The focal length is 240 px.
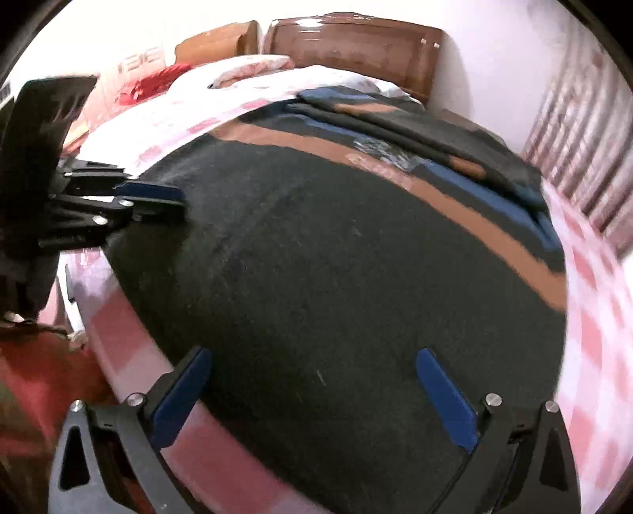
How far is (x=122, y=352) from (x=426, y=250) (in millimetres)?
214

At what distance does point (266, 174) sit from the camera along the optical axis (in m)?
0.199

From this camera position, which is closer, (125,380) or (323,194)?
(125,380)

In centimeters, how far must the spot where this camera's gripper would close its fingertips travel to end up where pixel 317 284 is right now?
3.3

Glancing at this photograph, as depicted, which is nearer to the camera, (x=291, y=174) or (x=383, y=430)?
(x=383, y=430)

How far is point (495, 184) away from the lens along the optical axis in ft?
0.674

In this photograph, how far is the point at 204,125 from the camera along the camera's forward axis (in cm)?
30.0

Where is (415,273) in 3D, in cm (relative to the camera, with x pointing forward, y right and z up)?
(14.5, 6.3, 0.2)

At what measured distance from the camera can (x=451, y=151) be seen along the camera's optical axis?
223 millimetres

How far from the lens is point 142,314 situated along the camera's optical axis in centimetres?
13.0

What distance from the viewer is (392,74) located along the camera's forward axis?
120.0cm

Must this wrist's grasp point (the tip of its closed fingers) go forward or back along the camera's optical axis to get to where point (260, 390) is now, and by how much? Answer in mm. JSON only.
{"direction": "back", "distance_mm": 23}

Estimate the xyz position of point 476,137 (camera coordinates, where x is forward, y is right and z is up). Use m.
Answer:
(0.303, 0.277, 0.240)

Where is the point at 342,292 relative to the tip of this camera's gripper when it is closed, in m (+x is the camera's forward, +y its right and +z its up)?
(0.007, 0.014, 0.028)

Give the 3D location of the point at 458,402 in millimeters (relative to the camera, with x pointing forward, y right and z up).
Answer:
(68, 51, -45)

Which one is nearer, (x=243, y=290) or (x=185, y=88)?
(x=243, y=290)

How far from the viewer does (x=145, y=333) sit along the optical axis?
0.125 m

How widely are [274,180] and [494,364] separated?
212 mm

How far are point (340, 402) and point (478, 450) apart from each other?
71mm

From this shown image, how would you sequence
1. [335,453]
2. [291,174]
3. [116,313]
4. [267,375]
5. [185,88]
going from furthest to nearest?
1. [185,88]
2. [291,174]
3. [116,313]
4. [267,375]
5. [335,453]

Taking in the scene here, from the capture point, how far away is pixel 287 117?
11.14 inches

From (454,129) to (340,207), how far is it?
29.8 centimetres

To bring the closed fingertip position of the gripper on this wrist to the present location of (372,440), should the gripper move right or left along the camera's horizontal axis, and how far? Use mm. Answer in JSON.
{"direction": "right", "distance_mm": 25}

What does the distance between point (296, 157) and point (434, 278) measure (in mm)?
166

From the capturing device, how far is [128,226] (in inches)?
6.39

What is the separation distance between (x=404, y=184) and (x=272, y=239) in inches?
5.08

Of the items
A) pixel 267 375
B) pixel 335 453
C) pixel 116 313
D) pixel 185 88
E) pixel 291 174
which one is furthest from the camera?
pixel 185 88
